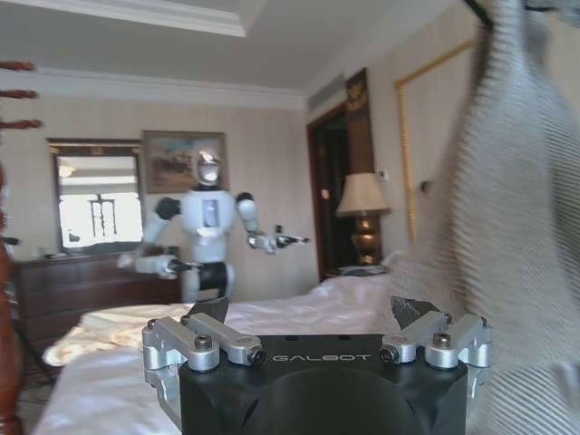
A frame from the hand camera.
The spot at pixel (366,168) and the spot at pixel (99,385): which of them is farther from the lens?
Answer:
the spot at pixel (366,168)
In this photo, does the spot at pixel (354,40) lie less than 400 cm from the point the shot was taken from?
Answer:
yes
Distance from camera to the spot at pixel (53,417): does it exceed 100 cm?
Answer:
no
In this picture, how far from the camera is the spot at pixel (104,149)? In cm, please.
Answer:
323 cm
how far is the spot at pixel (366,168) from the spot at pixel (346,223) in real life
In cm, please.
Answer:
113 cm
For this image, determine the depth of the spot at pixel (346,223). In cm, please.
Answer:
417 cm
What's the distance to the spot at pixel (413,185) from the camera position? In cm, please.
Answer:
267 cm
